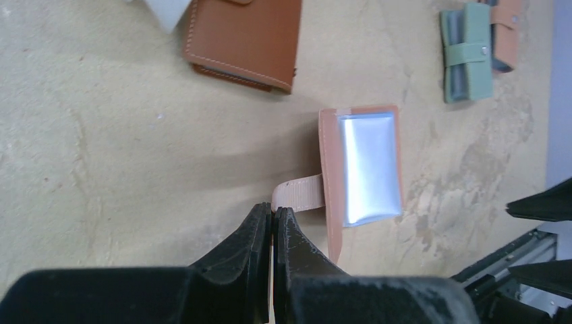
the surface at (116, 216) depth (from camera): 17 cm
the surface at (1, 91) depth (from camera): 14 cm
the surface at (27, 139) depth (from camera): 14 cm
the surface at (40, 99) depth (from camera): 15 cm
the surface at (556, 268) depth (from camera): 22 cm
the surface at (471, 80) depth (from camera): 32 cm
